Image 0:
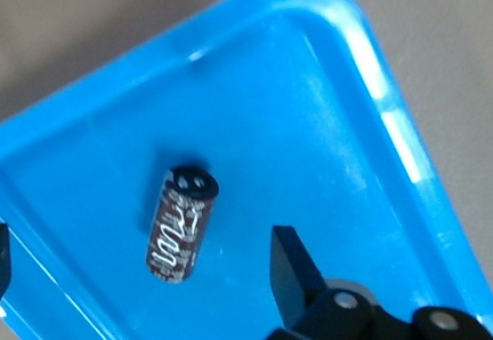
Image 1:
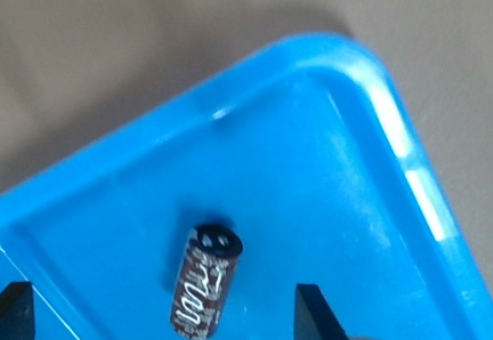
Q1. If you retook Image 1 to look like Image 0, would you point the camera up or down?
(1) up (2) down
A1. 2

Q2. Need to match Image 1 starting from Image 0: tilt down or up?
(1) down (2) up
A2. 2

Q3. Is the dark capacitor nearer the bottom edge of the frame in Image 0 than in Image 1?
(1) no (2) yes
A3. 1

